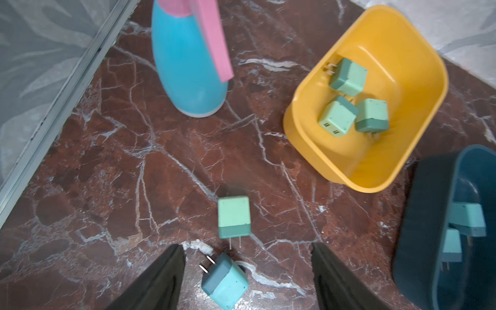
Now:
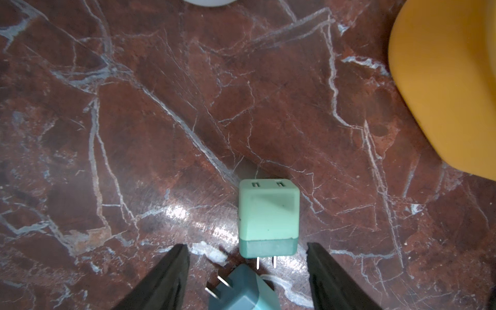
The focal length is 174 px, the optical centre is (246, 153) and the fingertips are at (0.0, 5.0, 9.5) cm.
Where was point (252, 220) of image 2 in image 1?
[224, 215]
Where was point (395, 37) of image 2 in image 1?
[283, 124]
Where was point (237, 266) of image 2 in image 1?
[219, 255]
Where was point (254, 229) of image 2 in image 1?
[225, 220]
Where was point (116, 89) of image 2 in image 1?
[154, 155]
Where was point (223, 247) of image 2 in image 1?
[210, 242]
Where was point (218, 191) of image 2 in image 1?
[206, 205]
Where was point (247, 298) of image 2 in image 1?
[224, 265]
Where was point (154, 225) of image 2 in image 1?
[168, 230]
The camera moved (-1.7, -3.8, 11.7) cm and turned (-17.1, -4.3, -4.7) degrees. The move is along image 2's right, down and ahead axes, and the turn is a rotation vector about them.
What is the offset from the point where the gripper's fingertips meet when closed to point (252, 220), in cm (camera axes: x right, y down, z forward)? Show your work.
Same point in image 1: (224, 215)
Lens distortion: small
With the camera's turn undone = (224, 215) rotated by (17.1, 4.3, 4.7) degrees = (235, 159)
Shift in y = 159 − 220 = -61 px
Pixels from centre = 159 − 153 = 6 px
Depth = (focal length × move down − pixels from centre × move ahead) ÷ shift = (174 × (-3.8) − 6 × 11.7) ÷ (-61) = (-661.2 − 70.2) ÷ (-61) = -731.4 ÷ (-61) = 12.0 cm
Right of the camera ≈ 0.4 cm
Down from the camera ≈ 4.3 cm
From the fingertips = (right, down, depth) − fingertips = (0.4, 4.3, 12.0) − (0.0, 5.0, 9.5) = (0.4, -0.7, 2.5) cm
Is that point where the fingertips would close? no
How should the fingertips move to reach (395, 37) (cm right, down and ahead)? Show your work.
Same point in image 1: (283, 124)
Lens distortion: small
With the camera's turn undone = (283, 124) rotated by (17.1, 4.3, 4.7) degrees = (306, 69)
Shift in x = 306 − 395 = -89 px
Pixels from centre = 306 − 246 = 60 px
Depth = (focal length × move right − pixels from centre × move ahead) ÷ shift = (174 × (-1.7) − 60 × 11.7) ÷ (-89) = (-295.8 − 702) ÷ (-89) = -997.8 ÷ (-89) = 11.2 cm
Right of the camera ≈ 9.6 cm
Down from the camera ≈ -7.1 cm
From the fingertips = (right, down, depth) − fingertips = (9.6, -7.1, 11.2) − (0.0, 5.0, 9.5) = (9.6, -12.1, 1.7) cm
Is that point where the fingertips would close? no
